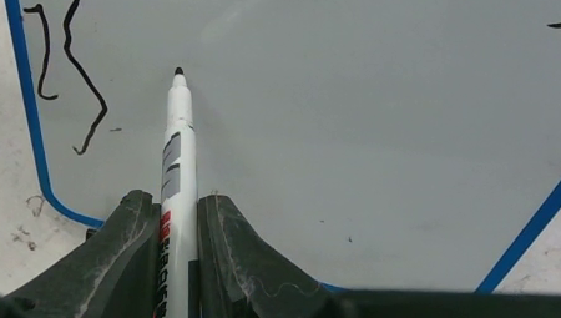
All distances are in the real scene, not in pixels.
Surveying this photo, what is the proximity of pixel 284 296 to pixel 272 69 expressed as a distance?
0.123 metres

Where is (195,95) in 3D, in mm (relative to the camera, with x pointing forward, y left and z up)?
(203, 33, 24)

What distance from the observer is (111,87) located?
207mm

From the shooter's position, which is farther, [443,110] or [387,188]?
[387,188]

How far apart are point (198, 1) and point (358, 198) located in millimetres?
101

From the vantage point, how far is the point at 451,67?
17.9 cm

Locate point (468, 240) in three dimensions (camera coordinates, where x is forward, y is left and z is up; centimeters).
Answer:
(23.0, -7.3, -3.2)

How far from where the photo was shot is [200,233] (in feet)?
0.419

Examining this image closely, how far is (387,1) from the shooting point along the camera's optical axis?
0.167 m

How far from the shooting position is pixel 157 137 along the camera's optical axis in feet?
0.727

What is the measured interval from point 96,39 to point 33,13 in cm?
2.6

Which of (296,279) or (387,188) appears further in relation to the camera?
(387,188)

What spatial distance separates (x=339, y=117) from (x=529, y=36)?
0.206ft

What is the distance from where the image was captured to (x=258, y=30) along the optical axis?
18.0 cm

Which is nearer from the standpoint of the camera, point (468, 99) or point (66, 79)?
point (468, 99)

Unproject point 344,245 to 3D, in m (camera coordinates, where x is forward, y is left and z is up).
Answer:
(0.246, -0.027, -0.037)

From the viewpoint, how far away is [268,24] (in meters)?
0.178

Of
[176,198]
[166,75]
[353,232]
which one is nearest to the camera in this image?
[176,198]

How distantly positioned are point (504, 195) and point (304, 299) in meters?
0.155

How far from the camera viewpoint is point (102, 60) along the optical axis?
0.198 m

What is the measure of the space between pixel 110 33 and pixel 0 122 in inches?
6.42

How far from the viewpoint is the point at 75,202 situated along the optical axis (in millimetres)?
259

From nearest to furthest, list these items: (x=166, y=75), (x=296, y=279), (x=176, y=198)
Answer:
(x=296, y=279) < (x=176, y=198) < (x=166, y=75)
